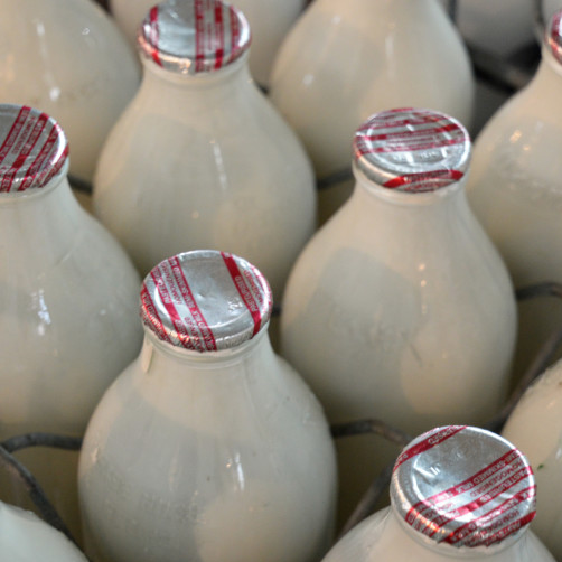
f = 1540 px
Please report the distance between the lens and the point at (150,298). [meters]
Depth: 0.475 m.

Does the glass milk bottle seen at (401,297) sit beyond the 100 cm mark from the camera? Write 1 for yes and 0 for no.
0

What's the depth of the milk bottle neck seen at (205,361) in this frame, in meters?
Around 0.471 m.

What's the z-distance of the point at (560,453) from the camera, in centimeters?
50.4 cm from the camera.

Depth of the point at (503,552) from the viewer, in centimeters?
Its depth is about 43.7 cm.

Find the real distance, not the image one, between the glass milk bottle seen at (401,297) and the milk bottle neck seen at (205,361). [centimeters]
Just about 8.9 cm.

